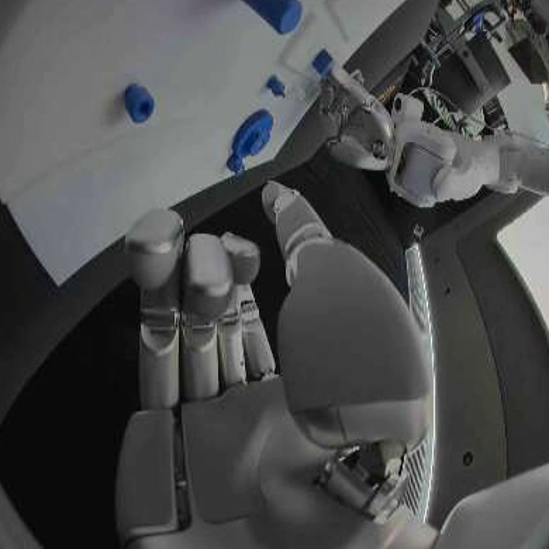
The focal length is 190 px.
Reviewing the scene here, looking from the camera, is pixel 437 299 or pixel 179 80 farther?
pixel 437 299

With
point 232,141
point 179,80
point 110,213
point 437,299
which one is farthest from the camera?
point 437,299

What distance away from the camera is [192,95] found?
104mm

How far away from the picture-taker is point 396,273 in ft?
7.005

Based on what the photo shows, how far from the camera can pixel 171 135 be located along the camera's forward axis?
12.0cm

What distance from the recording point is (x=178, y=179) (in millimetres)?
174

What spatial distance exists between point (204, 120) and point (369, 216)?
2.363m

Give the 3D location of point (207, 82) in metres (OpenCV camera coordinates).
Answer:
(-0.049, -0.111, 0.104)

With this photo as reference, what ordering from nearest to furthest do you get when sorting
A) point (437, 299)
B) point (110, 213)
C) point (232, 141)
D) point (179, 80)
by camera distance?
point (179, 80) < point (110, 213) < point (232, 141) < point (437, 299)

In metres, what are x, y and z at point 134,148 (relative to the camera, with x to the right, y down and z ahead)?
(-0.098, -0.069, 0.099)

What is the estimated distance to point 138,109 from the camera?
6.7 cm

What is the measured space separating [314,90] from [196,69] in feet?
0.732

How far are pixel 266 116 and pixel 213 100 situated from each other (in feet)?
0.290

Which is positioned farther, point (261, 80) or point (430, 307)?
point (430, 307)

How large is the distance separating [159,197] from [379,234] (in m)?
2.446

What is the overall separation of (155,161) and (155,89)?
0.057 m

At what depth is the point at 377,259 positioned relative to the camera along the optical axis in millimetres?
1801

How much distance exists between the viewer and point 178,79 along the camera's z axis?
0.085 meters

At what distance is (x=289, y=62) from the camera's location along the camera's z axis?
14.3cm

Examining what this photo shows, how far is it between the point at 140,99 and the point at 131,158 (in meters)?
0.052

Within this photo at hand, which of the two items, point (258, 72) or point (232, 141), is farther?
point (232, 141)

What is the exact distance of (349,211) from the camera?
5.739 ft

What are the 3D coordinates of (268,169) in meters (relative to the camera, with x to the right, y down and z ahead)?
(-0.016, -0.204, 0.432)
